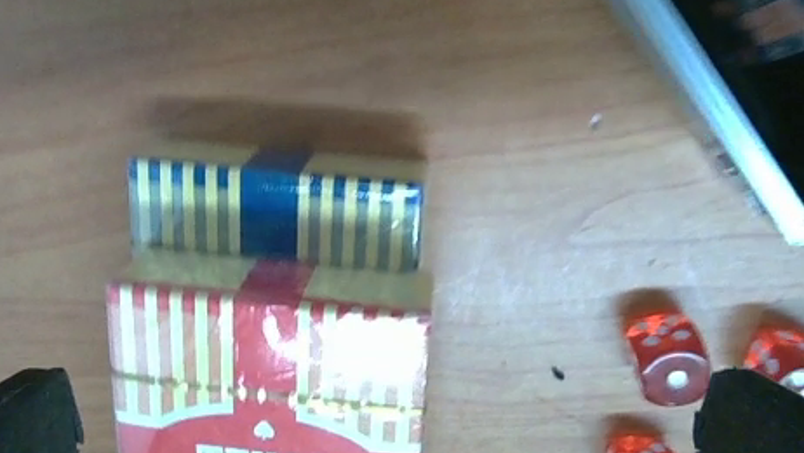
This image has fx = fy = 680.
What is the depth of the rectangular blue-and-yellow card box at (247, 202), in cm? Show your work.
Real span ≈ 6.4 cm
Opposite edges: (129, 193), (420, 217)
Apparent span = √((420 - 129)² + (217 - 193)²) = 292 px
Distance from the camera = focal length × real span / apparent span = 680 × 6.4 / 292 = 14.9 cm
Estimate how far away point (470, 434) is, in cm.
18.2
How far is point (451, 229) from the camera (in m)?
0.17
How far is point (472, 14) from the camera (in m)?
0.15
